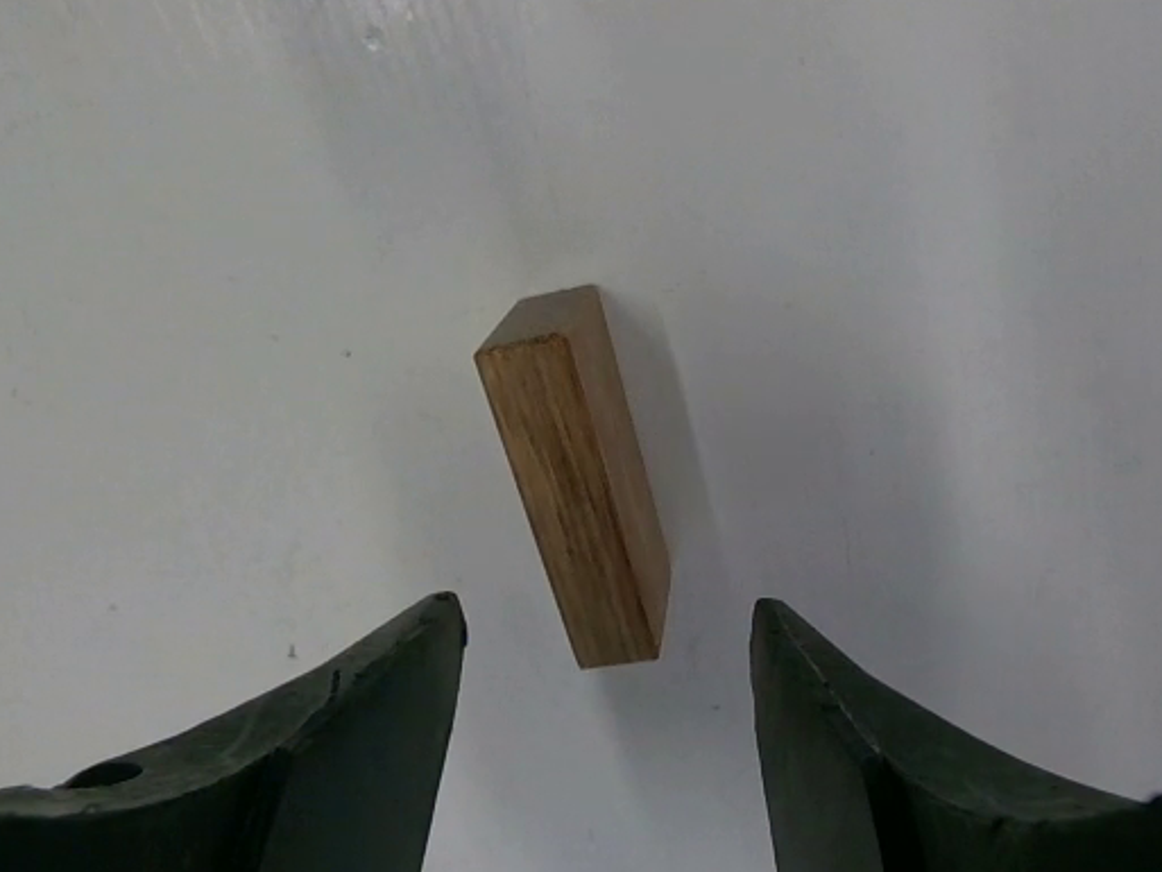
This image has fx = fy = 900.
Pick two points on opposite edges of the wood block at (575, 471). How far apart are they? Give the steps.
Real size ≈ 6.4 cm
Edge pixels: (529, 297), (626, 663)
Size in pixels = √((626 - 529)² + (663 - 297)²) = 379 px
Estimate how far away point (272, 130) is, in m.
0.147
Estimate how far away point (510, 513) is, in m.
0.177
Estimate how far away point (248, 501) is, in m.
0.182
